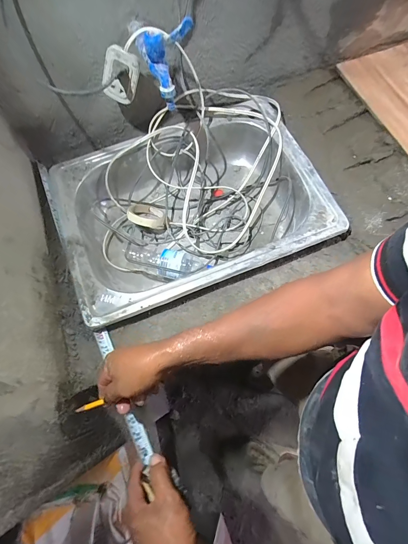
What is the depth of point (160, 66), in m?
0.417
